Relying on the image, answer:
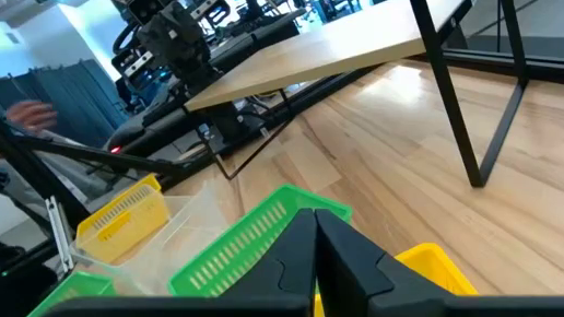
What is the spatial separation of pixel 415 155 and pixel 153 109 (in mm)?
873

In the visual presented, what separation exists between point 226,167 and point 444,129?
0.39 metres

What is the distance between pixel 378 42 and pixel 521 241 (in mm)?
196

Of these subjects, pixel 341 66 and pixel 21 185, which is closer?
pixel 341 66

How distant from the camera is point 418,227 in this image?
0.31 metres

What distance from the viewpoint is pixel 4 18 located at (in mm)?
3664

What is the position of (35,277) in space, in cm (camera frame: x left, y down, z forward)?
(53.2, 25.6, 75.6)

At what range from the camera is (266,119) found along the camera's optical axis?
0.73 m

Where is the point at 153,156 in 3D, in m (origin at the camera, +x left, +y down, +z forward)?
(0.376, -0.005, 1.038)

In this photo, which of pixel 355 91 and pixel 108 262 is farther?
pixel 355 91

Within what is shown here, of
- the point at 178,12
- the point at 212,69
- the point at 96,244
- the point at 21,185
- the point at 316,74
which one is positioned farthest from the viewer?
the point at 21,185

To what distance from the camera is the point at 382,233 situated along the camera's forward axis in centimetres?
32.9

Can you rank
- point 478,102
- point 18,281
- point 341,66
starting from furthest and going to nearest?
point 18,281 > point 478,102 > point 341,66

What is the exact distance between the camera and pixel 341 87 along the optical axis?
0.75 metres

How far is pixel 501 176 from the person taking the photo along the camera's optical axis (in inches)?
12.42

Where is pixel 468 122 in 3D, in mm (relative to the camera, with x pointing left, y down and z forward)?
(-217, -41, 410)

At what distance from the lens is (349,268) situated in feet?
0.23

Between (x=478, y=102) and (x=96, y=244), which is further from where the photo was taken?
(x=96, y=244)

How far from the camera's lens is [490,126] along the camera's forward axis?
0.38 metres

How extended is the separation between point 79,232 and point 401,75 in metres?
0.61

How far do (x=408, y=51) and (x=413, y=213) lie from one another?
0.15 metres

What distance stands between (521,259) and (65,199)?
755 mm

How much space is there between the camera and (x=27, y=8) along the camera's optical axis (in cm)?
376.7
